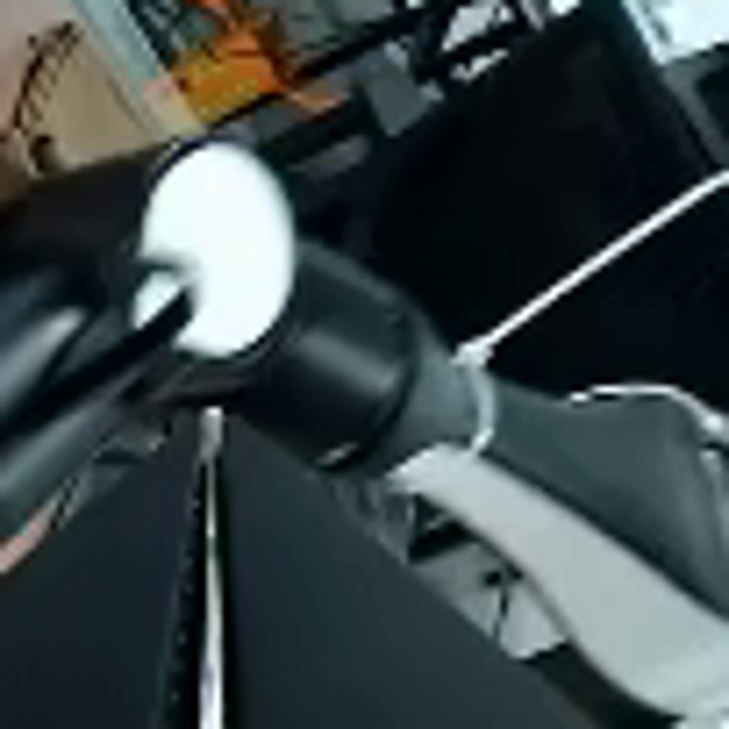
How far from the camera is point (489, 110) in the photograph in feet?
5.778

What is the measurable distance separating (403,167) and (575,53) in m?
0.230

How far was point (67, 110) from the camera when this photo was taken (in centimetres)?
98.7

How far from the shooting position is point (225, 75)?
7.046ft

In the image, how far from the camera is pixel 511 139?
1750mm

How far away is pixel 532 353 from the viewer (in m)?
1.805

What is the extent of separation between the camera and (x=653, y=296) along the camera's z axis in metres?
1.717

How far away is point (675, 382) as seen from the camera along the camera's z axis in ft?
5.686

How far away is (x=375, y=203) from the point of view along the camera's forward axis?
1.841 m

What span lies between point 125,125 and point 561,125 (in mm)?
761

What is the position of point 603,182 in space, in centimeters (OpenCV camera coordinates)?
(23.5, -18.0, 170.7)

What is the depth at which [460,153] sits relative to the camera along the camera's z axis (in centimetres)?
178.4

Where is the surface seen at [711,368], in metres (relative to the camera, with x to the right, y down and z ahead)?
(0.334, 0.002, 1.709)

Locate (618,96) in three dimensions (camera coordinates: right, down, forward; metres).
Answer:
(0.246, -0.261, 1.682)
